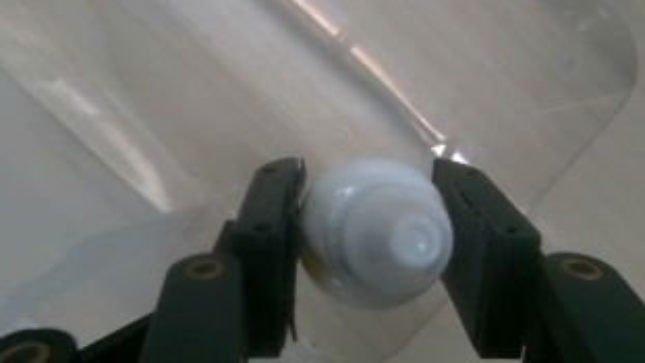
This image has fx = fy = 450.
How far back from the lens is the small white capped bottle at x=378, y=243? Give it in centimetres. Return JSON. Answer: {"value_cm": 7}
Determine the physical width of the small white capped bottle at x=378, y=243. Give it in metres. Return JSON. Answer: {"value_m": 0.03}
